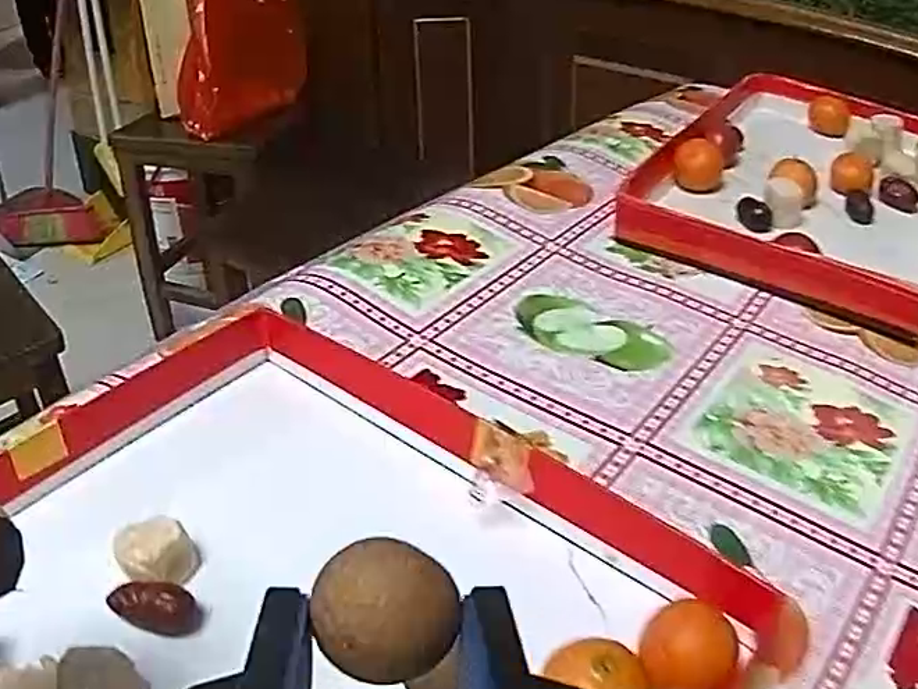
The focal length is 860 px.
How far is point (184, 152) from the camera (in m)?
1.38
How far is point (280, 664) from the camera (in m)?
0.10
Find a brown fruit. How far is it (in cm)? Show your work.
Location: (385, 607)
Edge pixels: (310, 611), (459, 611)
Size in pixels = 459 − 310 = 149 px
Actual size ≈ 2.0 cm
Depth = focal length × actual size / size in pixels = 860 × 2.0 / 149 = 11.5 cm
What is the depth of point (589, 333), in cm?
39.7
